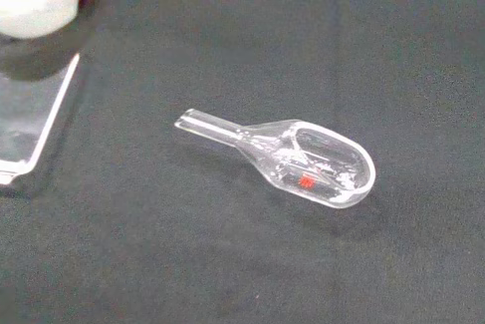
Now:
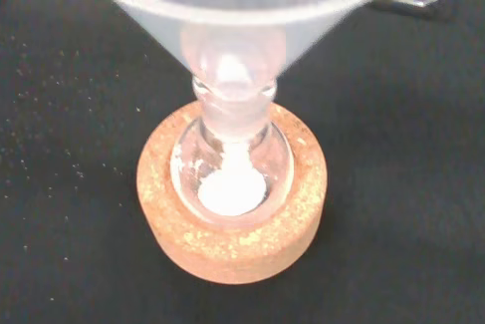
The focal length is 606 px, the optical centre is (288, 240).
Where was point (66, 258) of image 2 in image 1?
out of view
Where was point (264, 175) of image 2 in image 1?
out of view
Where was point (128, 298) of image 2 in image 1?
out of view
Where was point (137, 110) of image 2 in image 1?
out of view
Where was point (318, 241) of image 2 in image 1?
out of view
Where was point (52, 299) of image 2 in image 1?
out of view
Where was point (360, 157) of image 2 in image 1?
out of view
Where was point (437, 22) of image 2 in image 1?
[22, 198]
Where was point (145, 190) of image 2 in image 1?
out of view
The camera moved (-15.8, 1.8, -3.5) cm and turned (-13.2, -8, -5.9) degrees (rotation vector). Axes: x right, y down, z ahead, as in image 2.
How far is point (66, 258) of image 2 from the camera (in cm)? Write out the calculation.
In image 1: out of view, so can't triangulate
Depth by eye ≈ 26.6 cm
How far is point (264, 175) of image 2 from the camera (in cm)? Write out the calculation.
In image 1: out of view, so can't triangulate
Depth by eye ≈ 24.4 cm
